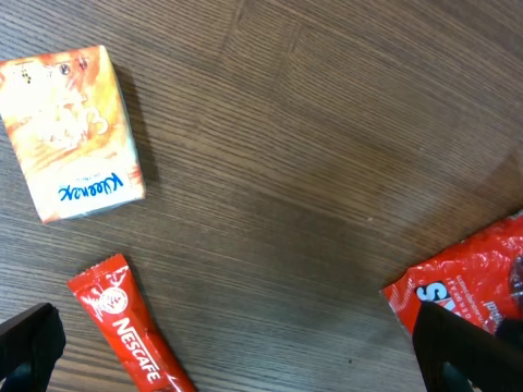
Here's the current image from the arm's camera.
If a tool sits on the right side of the red packet seen at 102,288 in the camera's view and pushes it sideways, will the red packet seen at 102,288 move away from the gripper? Yes
With x growing to the right, is centre_x minus the red packet seen at 102,288's x greater than zero? Yes
